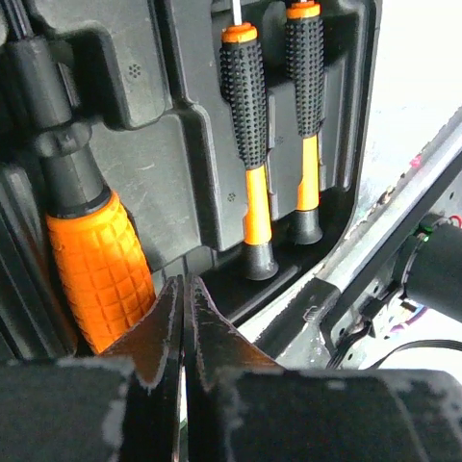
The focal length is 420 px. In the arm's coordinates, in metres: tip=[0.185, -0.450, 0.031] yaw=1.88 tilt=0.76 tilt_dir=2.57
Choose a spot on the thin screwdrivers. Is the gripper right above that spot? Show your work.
Thin screwdrivers: pixel (250, 125)
Going straight down, the gripper lands at: (182, 284)
Offset right in the picture ≈ 0.025 m
Offset up in the picture ≈ 0.054 m
Picture right, in the arm's axes = (cos(yaw), sin(yaw)) = (cos(1.88), sin(1.88)) = (-0.304, 0.953)
Picture up, in the arm's axes = (-sin(yaw), cos(yaw)) = (-0.953, -0.304)
Move = offset right * picture right + offset up * picture up = 0.025 * (-0.304, 0.953) + 0.054 * (-0.953, -0.304) = (-0.059, 0.007) m
New position = tip + move = (0.185, -0.450) + (-0.059, 0.007) = (0.126, -0.443) m
Distance to move = sqrt((-0.059)^2 + 0.007^2) = 0.059 m
Lined up (within 0.02 m)? 0.059 >= 0.02, so no
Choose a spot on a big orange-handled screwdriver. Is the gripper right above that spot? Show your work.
Big orange-handled screwdriver: pixel (96, 274)
Going straight down, the gripper lands at: (182, 284)
Offset right in the picture ≈ -0.036 m
Offset up in the picture ≈ 0.021 m
Picture right, in the arm's axes = (cos(yaw), sin(yaw)) = (cos(1.88), sin(1.88)) = (-0.304, 0.953)
Picture up, in the arm's axes = (-sin(yaw), cos(yaw)) = (-0.953, -0.304)
Move = offset right * picture right + offset up * picture up = -0.036 * (-0.304, 0.953) + 0.021 * (-0.953, -0.304) = (-0.009, -0.041) m
New position = tip + move = (0.185, -0.450) + (-0.009, -0.041) = (0.176, -0.491) m
Distance to move = sqrt((-0.009)^2 + (-0.041)^2) = 0.042 m
Lined up (within 0.02 m)? 0.042 >= 0.02, so no
